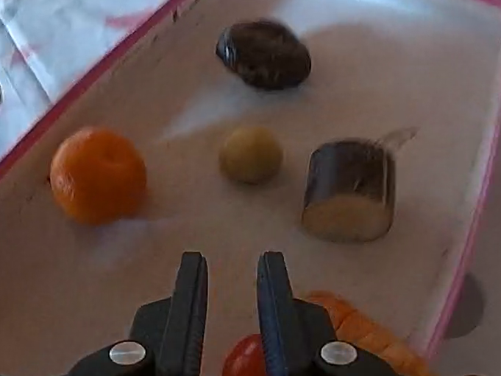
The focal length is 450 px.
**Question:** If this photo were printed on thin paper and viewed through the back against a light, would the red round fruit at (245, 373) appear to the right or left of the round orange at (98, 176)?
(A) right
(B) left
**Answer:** B

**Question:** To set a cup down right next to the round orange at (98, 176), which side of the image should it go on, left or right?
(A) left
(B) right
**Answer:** A

